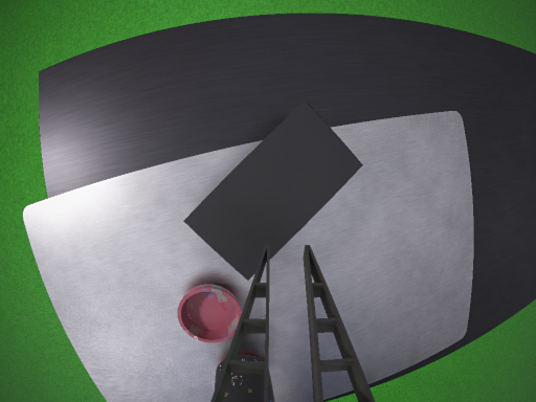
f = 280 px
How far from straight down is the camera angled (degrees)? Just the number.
9
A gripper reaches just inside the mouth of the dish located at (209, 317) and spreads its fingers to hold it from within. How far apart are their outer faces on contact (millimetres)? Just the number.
59
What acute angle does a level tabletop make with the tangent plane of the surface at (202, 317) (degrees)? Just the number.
0
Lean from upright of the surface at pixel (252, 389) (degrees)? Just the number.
0
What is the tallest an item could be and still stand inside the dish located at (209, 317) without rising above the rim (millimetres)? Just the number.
16
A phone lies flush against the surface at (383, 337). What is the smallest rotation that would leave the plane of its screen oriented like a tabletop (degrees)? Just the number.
0
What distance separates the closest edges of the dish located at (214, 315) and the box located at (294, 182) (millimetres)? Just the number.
37
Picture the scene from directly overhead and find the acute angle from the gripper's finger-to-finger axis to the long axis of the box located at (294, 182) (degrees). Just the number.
45
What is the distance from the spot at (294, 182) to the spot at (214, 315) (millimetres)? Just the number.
172
